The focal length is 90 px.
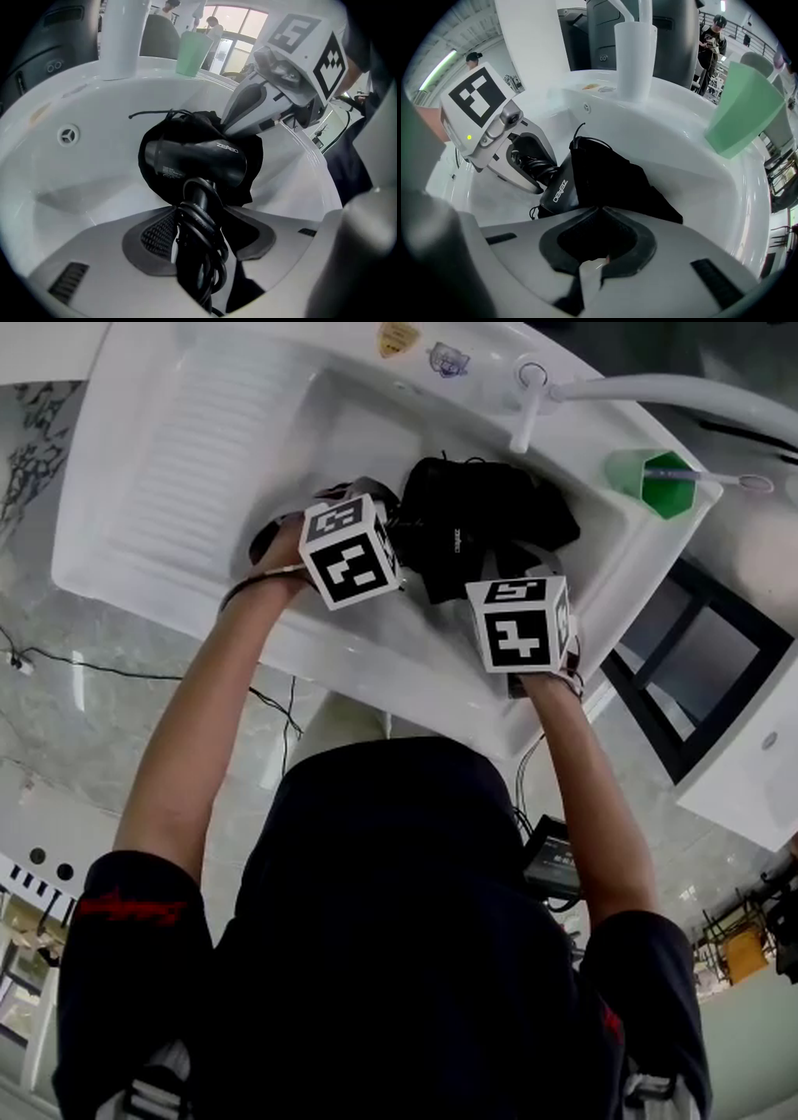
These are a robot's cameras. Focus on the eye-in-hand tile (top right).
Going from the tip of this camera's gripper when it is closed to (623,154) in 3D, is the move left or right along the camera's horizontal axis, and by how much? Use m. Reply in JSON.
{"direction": "right", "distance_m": 0.053}

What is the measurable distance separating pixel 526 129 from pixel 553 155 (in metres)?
0.070

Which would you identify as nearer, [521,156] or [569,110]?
[521,156]

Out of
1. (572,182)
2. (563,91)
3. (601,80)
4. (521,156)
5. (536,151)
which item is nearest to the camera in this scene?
(572,182)

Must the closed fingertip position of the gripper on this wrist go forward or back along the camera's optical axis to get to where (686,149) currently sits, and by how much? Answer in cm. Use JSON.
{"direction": "back", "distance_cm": 1.9}

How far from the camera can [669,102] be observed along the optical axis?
11.9cm

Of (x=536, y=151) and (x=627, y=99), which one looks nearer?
(x=627, y=99)

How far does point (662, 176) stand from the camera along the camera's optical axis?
5.37 inches

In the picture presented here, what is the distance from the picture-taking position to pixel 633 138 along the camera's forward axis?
148mm

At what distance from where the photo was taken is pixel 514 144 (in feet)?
0.409

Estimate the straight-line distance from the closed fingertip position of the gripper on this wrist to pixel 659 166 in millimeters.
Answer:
111

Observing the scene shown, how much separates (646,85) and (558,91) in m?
0.277

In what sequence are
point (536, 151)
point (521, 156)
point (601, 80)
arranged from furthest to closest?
point (601, 80) → point (536, 151) → point (521, 156)

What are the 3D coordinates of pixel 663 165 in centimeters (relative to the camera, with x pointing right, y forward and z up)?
(9.5, 12.5, -0.9)

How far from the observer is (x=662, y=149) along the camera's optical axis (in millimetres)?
114

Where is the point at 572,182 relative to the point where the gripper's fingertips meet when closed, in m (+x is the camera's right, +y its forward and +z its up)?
(-0.029, 0.007, 0.024)

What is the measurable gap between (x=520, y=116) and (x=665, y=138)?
219 mm

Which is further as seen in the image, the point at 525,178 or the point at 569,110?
the point at 569,110

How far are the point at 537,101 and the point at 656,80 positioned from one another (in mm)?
417

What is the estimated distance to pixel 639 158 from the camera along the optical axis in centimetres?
16.0

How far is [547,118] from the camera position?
9.55 inches

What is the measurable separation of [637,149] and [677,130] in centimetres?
6.8

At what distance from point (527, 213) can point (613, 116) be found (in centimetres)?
29.9

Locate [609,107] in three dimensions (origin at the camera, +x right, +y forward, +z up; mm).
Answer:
(16, 151, 91)

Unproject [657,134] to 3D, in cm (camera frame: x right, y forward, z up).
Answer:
(7.5, 11.1, 3.3)

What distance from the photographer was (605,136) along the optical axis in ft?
0.671

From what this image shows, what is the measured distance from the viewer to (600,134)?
213 millimetres
